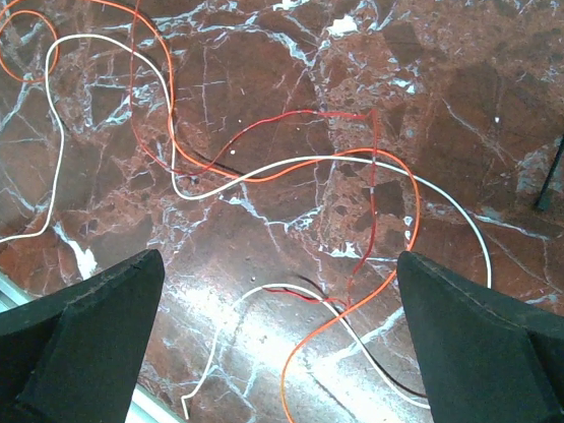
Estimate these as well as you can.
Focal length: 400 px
farther target (the spot at 461,421, the spot at 362,19):
The spot at 362,19.
the spot at 262,59 z distance from camera:
307 mm.
sensor-to-spot at 404,95 distance:
269 mm.
the spot at 4,364 depth:
64 mm.
depth of the spot at 244,350:
296 mm.
the spot at 132,213 z distance from camera:
340 mm.
